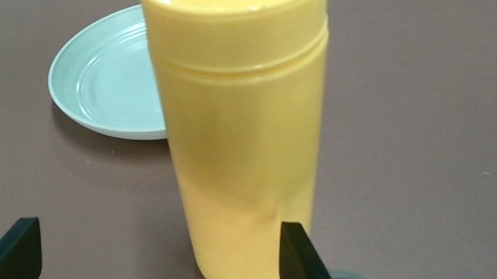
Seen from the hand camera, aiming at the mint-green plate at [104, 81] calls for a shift up.
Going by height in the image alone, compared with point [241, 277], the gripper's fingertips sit higher.
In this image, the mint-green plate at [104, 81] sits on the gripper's left.
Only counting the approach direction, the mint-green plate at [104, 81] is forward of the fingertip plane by 21 centimetres.
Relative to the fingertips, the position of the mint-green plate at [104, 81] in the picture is higher.
